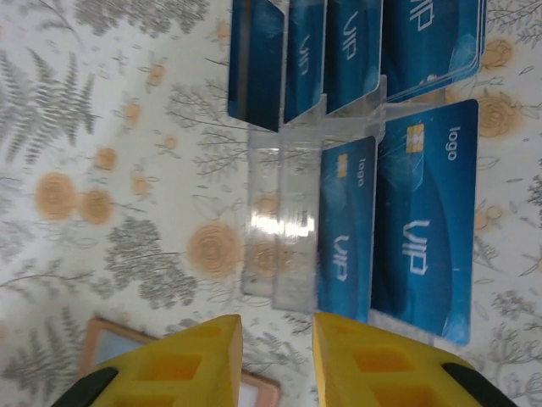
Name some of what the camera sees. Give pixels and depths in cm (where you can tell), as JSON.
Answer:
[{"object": "credit cards", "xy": [423, 220], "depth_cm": 12.8}, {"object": "clear plastic rack", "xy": [279, 220]}]

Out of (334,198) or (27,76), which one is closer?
(334,198)

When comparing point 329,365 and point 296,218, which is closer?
point 329,365

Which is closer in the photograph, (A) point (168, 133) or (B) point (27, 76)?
(A) point (168, 133)

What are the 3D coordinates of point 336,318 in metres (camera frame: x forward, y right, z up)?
(0.085, 0.016, -0.029)

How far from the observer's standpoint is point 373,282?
150 mm

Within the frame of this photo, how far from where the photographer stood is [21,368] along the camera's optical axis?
279 mm

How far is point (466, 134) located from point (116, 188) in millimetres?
243

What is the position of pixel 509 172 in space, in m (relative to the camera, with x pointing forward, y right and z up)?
(0.207, 0.149, 0.019)

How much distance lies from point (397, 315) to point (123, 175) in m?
0.223

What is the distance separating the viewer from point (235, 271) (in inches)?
9.54

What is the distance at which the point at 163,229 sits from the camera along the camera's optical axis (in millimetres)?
254

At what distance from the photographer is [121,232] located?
10.29 inches

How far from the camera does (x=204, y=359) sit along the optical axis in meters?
0.067

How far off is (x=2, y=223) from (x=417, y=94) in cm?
33.7

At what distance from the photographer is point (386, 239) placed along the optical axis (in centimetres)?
14.5

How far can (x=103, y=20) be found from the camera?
26.7 cm

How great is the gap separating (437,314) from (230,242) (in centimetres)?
15.3
